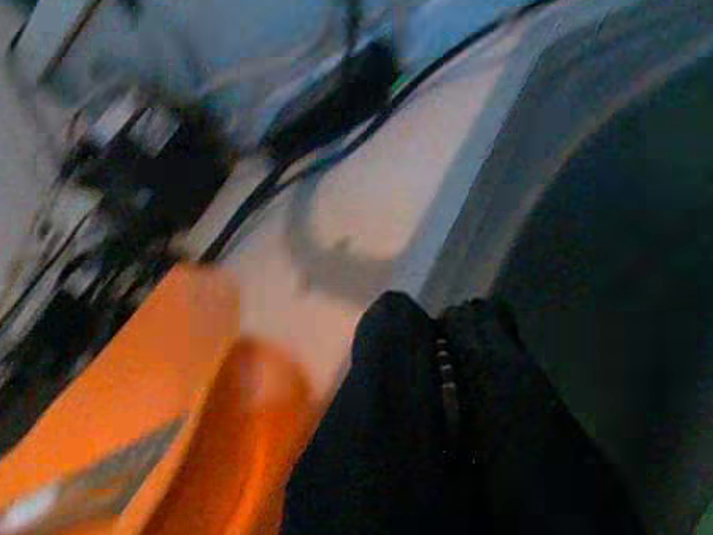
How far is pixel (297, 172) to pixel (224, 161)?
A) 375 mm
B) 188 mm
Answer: B
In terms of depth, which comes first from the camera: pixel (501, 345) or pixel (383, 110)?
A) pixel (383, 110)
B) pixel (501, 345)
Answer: B
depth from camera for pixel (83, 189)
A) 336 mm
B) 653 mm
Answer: B
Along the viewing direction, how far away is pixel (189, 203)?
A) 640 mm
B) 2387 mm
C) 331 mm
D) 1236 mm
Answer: A
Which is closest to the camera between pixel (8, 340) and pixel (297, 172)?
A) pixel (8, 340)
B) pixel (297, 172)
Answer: B
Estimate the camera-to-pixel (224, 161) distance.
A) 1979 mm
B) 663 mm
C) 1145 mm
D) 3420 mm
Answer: B
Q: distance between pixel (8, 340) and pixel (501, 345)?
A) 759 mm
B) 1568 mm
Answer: A
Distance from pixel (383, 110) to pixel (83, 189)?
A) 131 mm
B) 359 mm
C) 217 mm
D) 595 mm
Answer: B
